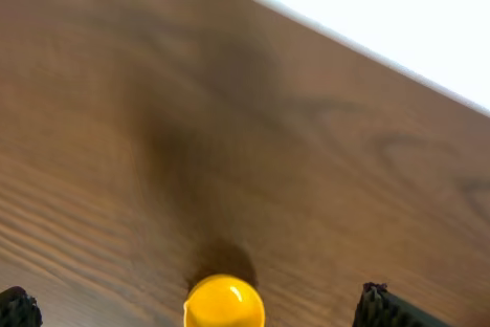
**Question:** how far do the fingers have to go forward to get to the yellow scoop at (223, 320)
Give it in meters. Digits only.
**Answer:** 0.144

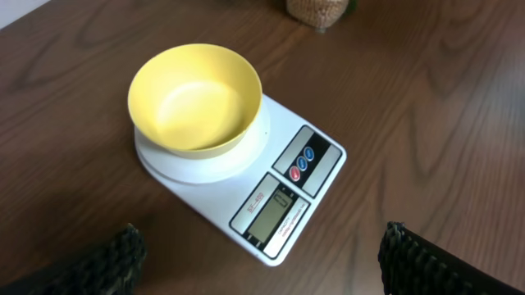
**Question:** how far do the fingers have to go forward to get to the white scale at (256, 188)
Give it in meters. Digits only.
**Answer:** 0.153

